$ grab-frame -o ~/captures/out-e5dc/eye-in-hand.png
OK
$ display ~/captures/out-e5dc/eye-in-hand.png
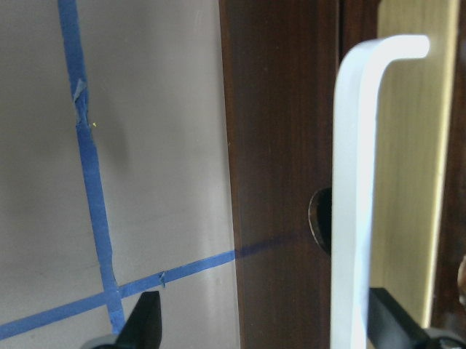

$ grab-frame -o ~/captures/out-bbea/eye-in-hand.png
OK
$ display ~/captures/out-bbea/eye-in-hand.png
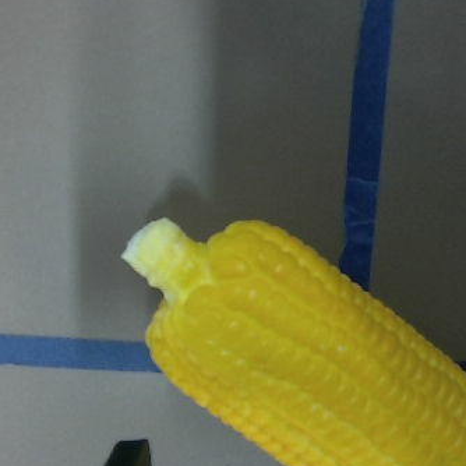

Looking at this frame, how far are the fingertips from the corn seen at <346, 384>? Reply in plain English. From the end effector fingertips to the corn seen at <346, 384> it is 1.6 cm.
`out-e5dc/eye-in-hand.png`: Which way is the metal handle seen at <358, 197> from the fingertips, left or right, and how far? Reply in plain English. Laterally, the metal handle seen at <358, 197> lies away from the gripper tips by 3.0 cm to the right.
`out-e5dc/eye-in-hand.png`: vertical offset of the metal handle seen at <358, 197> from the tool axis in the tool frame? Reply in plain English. To line the gripper up with the metal handle seen at <358, 197> in its own frame, it must move 5.5 cm up.
